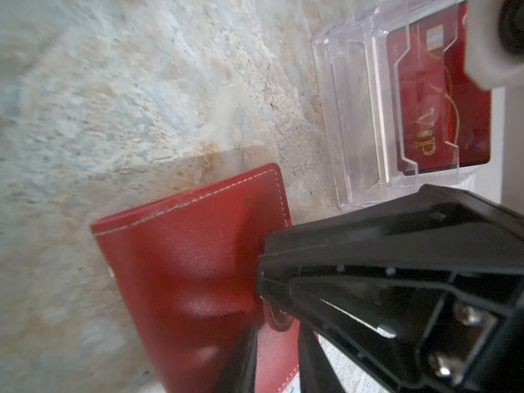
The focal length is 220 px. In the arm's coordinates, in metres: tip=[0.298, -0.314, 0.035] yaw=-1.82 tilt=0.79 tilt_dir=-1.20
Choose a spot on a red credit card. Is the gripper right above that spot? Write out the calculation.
Red credit card: pixel (440, 102)
Where the gripper would land: (251, 315)
Offset right in the image: about 0.112 m
Offset up in the image: about 0.111 m
Image right, in the arm's axes = (cos(yaw), sin(yaw)) = (cos(-1.82), sin(-1.82)) = (-0.247, -0.969)
Image up, in the arm's axes = (-sin(yaw), cos(yaw)) = (0.969, -0.247)
Move = offset right * image right + offset up * image up = 0.112 * (-0.247, -0.969) + 0.111 * (0.969, -0.247) = (0.080, -0.136) m
Goal = tip + move = (0.298, -0.314) + (0.080, -0.136) = (0.378, -0.450) m
Length of the move = sqrt(0.080^2 + (-0.136)^2) = 0.158 m
Lined up (within 0.02 m)? 0.158 >= 0.02, so no
